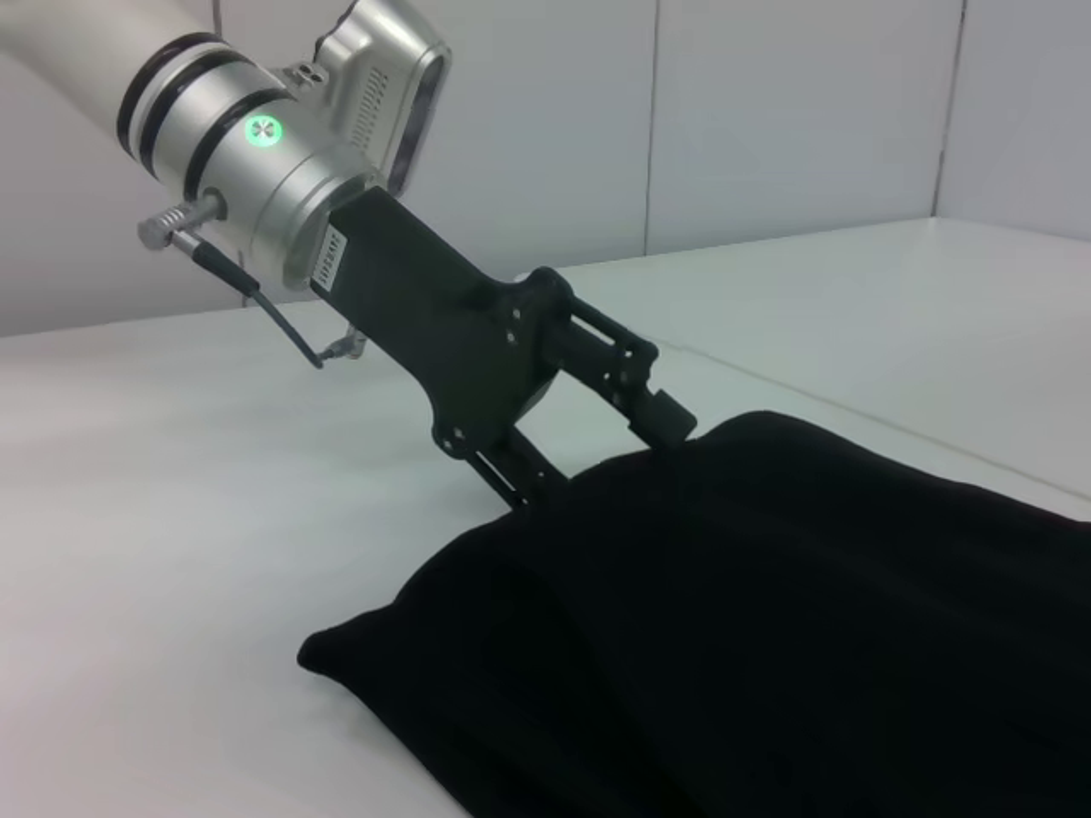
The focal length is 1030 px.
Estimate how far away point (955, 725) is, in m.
0.318
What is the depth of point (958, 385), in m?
0.634
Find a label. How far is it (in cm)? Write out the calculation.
Pixel: (328, 264)
Endpoints: (321, 287), (338, 231)
Span in the image = √((338 - 321)² + (287 - 231)²) = 59 px
Real span ≈ 2.4 cm
Distance = focal length · real span / span in the image = 1030 · 2.4 / 59 = 41.9 cm
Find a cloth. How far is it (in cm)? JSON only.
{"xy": [759, 621], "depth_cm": 36.3}
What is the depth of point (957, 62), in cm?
115.7
